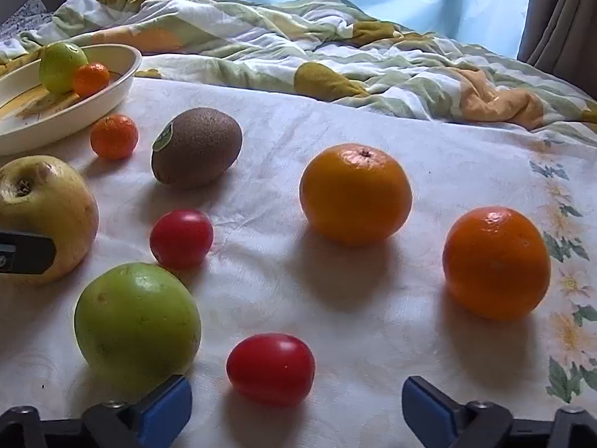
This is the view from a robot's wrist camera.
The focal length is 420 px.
Sliding the small red tomato at (271, 367) toward the green apple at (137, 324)? Push it left or right, as the camera sees it? Answer: left
If the kiwi and the small red tomato at (271, 367) were towed in a line straight toward the camera, would the kiwi be in front? Answer: no
To carry the small red tomato at (271, 367) over to the green apple, should the arm head toward the right side of the frame? Answer: no
Reading the photo as a north-up map, which of the kiwi or the small red tomato at (271, 367) would you reach first when walking in from its southern edge? Answer: the small red tomato
Suppose you list the objects from nearest to farthest relative to the camera. Is the kiwi listed earlier than the green apple? Answer: no
With y growing downward, would a filter keeping objects whose y is smaller than the y of the green apple keep the kiwi? Answer: yes
